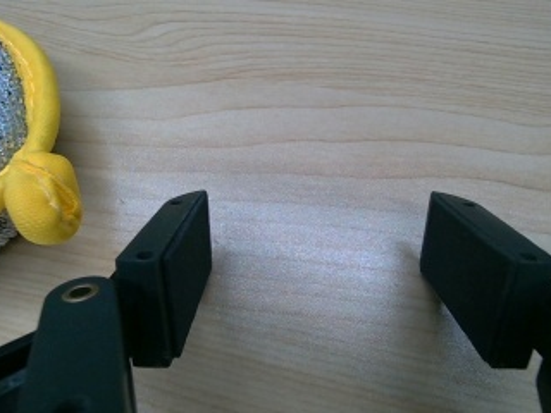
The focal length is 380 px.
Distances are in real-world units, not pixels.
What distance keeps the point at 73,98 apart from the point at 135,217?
0.059m

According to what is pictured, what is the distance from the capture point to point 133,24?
6.34 inches

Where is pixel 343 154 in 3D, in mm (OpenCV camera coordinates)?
(23, -18, 127)

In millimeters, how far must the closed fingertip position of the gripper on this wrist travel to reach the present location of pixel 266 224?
15

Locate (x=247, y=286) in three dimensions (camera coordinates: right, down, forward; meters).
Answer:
(-0.008, 0.023, 0.106)

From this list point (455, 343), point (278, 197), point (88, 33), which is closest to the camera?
point (455, 343)

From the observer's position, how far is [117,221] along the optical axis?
0.117 metres

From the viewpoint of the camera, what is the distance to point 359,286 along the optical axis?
105 mm

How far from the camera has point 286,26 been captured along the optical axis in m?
0.159

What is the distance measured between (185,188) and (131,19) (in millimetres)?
92

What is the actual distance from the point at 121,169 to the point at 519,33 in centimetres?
16.9

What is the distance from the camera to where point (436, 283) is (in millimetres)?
90

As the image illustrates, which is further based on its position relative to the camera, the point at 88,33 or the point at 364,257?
the point at 88,33

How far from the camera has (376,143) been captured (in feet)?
0.421

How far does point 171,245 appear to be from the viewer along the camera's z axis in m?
0.070

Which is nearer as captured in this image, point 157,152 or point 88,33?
point 157,152

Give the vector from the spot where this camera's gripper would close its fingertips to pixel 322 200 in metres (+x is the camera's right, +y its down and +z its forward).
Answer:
(0.003, -0.008, 0.006)

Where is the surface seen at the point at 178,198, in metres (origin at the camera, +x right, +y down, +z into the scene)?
(-0.023, -0.002, 0.090)

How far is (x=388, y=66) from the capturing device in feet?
0.481

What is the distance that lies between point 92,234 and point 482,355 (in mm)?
107

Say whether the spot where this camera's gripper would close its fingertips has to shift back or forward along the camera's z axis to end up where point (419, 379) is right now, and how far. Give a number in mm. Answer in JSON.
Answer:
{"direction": "back", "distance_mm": 18}

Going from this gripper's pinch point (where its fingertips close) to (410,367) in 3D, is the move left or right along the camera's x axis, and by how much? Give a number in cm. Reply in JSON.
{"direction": "right", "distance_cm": 2.3}

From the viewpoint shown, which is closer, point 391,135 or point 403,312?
point 403,312

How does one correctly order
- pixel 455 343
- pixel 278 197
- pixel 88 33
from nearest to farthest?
pixel 455 343
pixel 278 197
pixel 88 33

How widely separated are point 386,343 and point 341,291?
0.70 inches

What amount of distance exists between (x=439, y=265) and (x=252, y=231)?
54 mm

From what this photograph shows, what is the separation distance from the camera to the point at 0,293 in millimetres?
107
